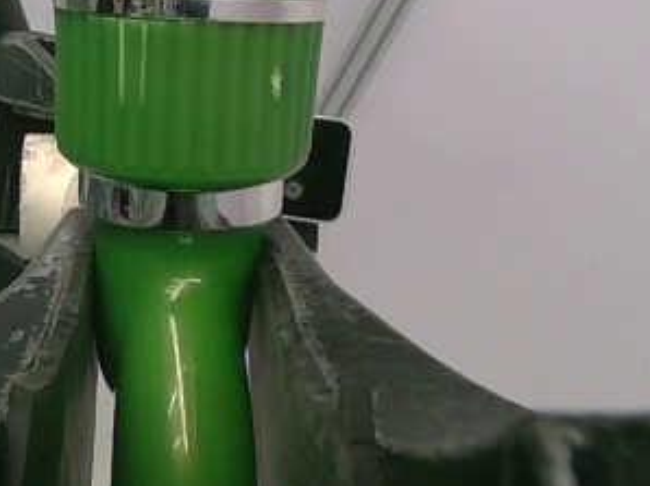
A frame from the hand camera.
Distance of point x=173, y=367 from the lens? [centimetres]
11.1 centimetres

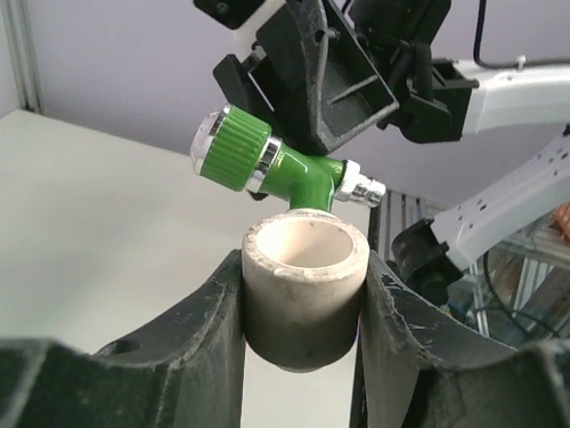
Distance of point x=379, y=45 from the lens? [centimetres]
34.5 centimetres

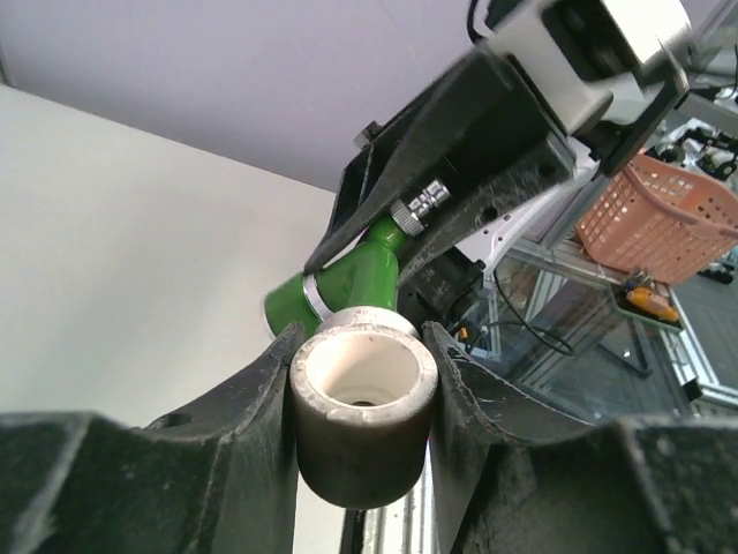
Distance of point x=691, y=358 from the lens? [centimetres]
77.6 centimetres

